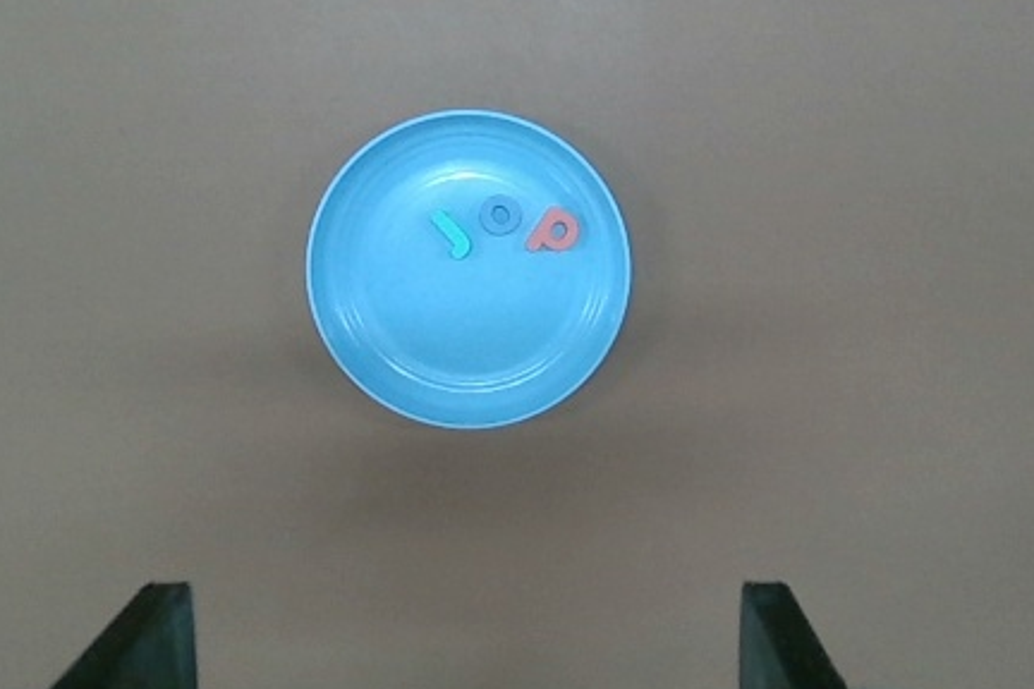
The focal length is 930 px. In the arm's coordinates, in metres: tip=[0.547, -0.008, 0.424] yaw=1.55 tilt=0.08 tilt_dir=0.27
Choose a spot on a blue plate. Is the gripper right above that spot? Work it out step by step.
Blue plate: pixel (470, 271)
Where the gripper would land: (497, 243)
Error right in the picture: about -0.018 m
Error up in the picture: about -0.017 m
Picture right, in the arm's axes = (cos(yaw), sin(yaw)) = (cos(1.55), sin(1.55)) = (0.021, 1.000)
Picture up, in the arm's axes = (-sin(yaw), cos(yaw)) = (-1.000, 0.021)
Move = error right * picture right + error up * picture up = -0.018 * (0.021, 1.000) + (-0.017) * (-1.000, 0.021) = (0.017, -0.018) m
Goal = tip + move = (0.547, -0.008) + (0.017, -0.018) = (0.564, -0.026) m
Distance to move = sqrt(0.017^2 + (-0.018)^2) = 0.025 m
Lined up (within 0.02 m)? 0.025 >= 0.02, so no
